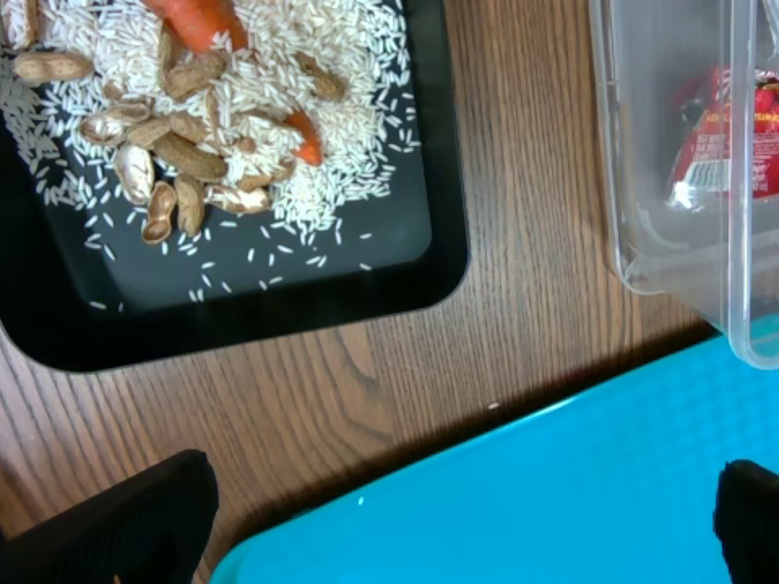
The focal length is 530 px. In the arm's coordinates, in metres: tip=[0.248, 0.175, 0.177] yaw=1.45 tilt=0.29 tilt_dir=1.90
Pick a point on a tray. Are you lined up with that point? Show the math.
Tray: pixel (46, 276)
Spot straight below the gripper: (372, 244)
Gap right in the picture ≈ -0.140 m
Gap up in the picture ≈ -0.006 m
Picture right, in the arm's axes = (cos(yaw), sin(yaw)) = (cos(1.45), sin(1.45)) = (0.121, 0.993)
Picture up, in the arm's axes = (-sin(yaw), cos(yaw)) = (-0.993, 0.121)
Move = gap right * picture right + gap up * picture up = -0.140 * (0.121, 0.993) + (-0.006) * (-0.993, 0.121) = (-0.011, -0.140) m
New position = tip + move = (0.248, 0.175) + (-0.011, -0.140) = (0.237, 0.035) m
Distance to move = sqrt((-0.011)^2 + (-0.140)^2) = 0.140 m
Lined up (within 0.02 m)? 0.140 >= 0.02, so no
